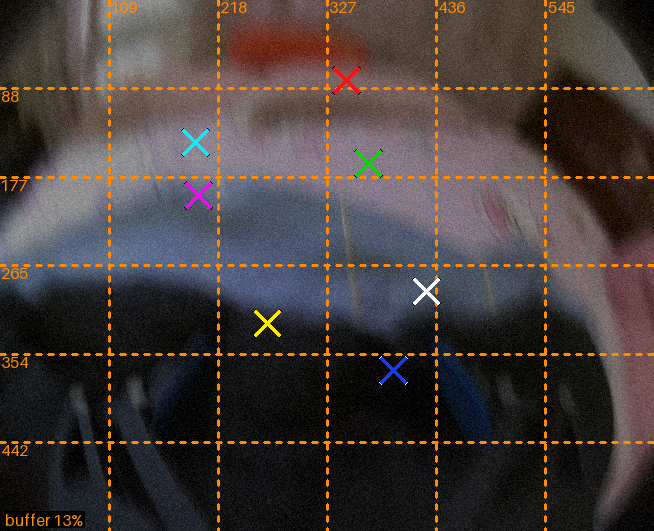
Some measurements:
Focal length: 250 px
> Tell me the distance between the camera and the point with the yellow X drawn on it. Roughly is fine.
138 mm
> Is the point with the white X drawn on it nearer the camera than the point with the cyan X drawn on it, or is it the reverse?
the point with the white X drawn on it
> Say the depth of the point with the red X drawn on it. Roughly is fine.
508 mm
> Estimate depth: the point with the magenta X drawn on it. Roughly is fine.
284 mm
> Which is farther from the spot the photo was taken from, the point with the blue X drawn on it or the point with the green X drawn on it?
the point with the green X drawn on it
